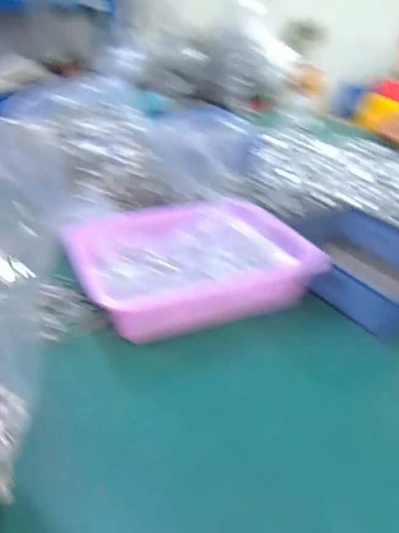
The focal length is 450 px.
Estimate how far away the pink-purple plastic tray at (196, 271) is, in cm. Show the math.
Endpoints: (87, 296), (310, 241)
Physical size ~ 31.7 cm
Apparent size = sqrt((310 - 87)**2 + (296 - 241)**2) = 230 px
Distance from the camera = focal length * physical size / apparent size = 450 * 31.7 / 230 = 62.0 cm
